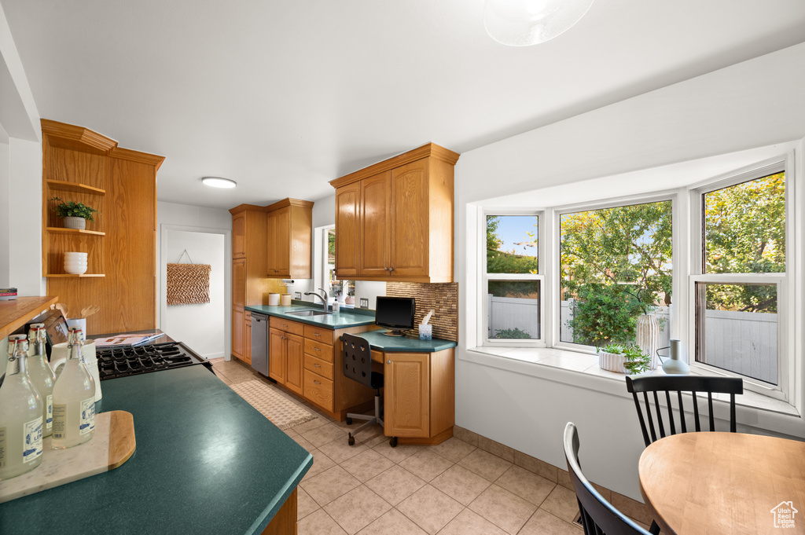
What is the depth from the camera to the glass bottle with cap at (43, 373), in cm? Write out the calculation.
Opposite edges: (30, 326), (52, 431)
True size across the view ≈ 29.0 cm
Apparent size = √((52 − 30)² + (431 − 326)²) = 107 px
Focal length ≈ 350 px
Distance = focal length × true size / apparent size = 350 × 29.0 / 107 = 94.9 cm
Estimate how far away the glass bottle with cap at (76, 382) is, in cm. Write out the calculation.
Opposite edges: (76, 329), (72, 446)
True size across the view ≈ 32.0 cm
Apparent size = √((76 − 72)² + (446 − 329)²) = 117 px
Distance = focal length × true size / apparent size = 350 × 32.0 / 117 = 95.7 cm
